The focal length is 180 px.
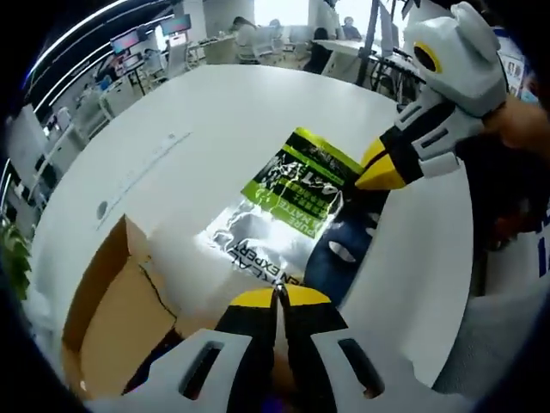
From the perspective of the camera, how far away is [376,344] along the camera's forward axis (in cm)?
12.6

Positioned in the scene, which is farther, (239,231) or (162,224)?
(162,224)

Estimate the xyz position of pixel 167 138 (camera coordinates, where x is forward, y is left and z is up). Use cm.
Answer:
(31.1, 24.4, 14.2)

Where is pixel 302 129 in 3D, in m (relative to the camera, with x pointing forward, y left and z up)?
(0.175, -0.022, 0.078)

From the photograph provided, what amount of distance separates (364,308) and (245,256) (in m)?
0.132

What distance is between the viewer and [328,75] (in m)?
1.731

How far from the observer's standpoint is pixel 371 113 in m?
0.343

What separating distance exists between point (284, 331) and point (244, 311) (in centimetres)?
10.0

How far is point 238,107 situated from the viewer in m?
0.355

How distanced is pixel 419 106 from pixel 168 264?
314mm

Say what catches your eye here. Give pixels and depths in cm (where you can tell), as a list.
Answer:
- grey disc (102, 209)
- white table (215, 112): 35.0 cm
- open brown shoe box (107, 314)
- soft pouch (288, 211): 15.2 cm

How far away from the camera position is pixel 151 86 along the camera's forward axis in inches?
93.68

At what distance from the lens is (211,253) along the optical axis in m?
0.186

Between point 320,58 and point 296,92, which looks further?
point 320,58

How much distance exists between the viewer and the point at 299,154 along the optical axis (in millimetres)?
171

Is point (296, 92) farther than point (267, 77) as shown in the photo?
No

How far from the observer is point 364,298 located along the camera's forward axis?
6.09 inches

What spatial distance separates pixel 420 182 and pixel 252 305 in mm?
302
